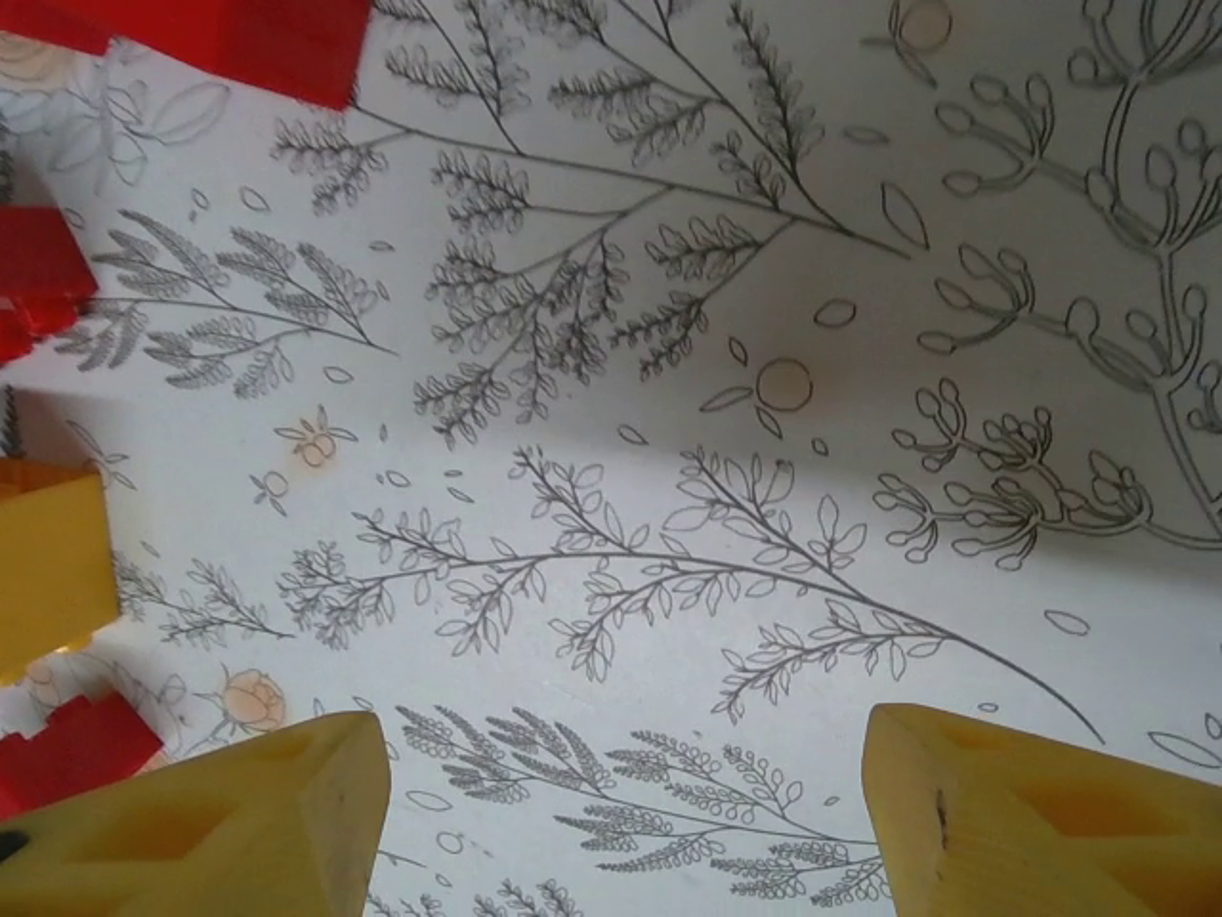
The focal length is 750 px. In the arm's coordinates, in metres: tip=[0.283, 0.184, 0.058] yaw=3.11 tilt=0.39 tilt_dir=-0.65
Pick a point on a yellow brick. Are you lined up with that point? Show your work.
Yellow brick: pixel (46, 564)
Spot straight below the gripper: (702, 599)
Offset right in the image ~ -0.144 m
Offset up in the image ~ -0.002 m
Image right, in the arm's axes = (cos(yaw), sin(yaw)) = (cos(3.11), sin(3.11)) = (-1.000, 0.032)
Image up, in the arm's axes = (-sin(yaw), cos(yaw)) = (-0.032, -1.000)
Move = offset right * image right + offset up * image up = -0.144 * (-1.000, 0.032) + (-0.002) * (-0.032, -1.000) = (0.144, -0.003) m
Goal = tip + move = (0.283, 0.184) + (0.144, -0.003) = (0.427, 0.181) m
Distance to move = sqrt(0.144**2 + (-0.003)**2) = 0.144 m
Lined up (within 0.02 m)? 0.144 >= 0.02, so no
